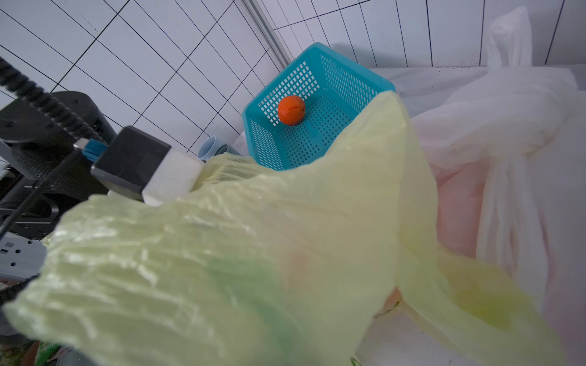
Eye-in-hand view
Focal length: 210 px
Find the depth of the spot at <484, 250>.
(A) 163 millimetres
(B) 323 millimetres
A
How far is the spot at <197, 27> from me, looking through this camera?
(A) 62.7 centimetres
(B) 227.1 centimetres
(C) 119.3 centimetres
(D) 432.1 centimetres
A
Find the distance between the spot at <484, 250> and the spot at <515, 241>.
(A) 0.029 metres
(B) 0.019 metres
B
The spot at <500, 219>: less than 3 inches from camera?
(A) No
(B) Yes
A
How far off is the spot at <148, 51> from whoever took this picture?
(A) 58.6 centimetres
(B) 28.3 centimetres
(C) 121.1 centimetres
A
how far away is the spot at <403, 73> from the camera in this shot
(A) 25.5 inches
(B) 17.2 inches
B
